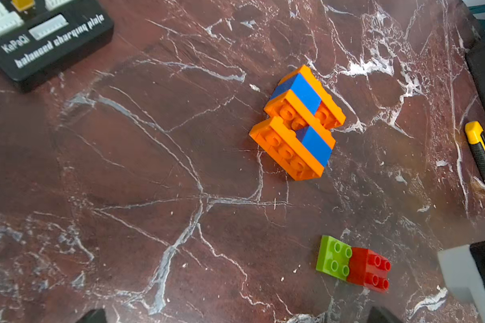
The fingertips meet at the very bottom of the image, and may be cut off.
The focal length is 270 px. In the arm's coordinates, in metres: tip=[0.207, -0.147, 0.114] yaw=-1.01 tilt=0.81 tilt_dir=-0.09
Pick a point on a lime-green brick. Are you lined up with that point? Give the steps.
Lime-green brick: pixel (334, 254)
Going straight down, the gripper lands at: (153, 267)
Gap right in the image ≈ 0.166 m
Gap up in the image ≈ -0.004 m
Image right, in the arm's axes = (cos(yaw), sin(yaw)) = (cos(-1.01), sin(-1.01)) = (0.532, -0.847)
Image up, in the arm's axes = (-sin(yaw), cos(yaw)) = (0.847, 0.532)
Move = gap right · image right + gap up · image up = 0.166 · (0.532, -0.847) + (-0.004) · (0.847, 0.532) = (0.085, -0.143) m
Target = tip + move = (0.207, -0.147) + (0.085, -0.143) = (0.292, -0.290) m
Length of the move = √(0.085² + (-0.143)²) = 0.166 m
Lined up (within 0.02 m)? 0.166 ≥ 0.02, so no
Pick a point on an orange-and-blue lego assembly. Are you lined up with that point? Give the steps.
Orange-and-blue lego assembly: pixel (294, 136)
Going straight down, the gripper lands at: (153, 267)
Gap right in the image ≈ 0.100 m
Gap up in the image ≈ 0.090 m
Image right, in the arm's axes = (cos(yaw), sin(yaw)) = (cos(-1.01), sin(-1.01)) = (0.532, -0.847)
Image up, in the arm's axes = (-sin(yaw), cos(yaw)) = (0.847, 0.532)
Move = gap right · image right + gap up · image up = 0.100 · (0.532, -0.847) + 0.090 · (0.847, 0.532) = (0.129, -0.037) m
Target = tip + move = (0.207, -0.147) + (0.129, -0.037) = (0.336, -0.184) m
Length of the move = √(0.129² + (-0.037)²) = 0.134 m
Lined up (within 0.02 m)? 0.134 ≥ 0.02, so no
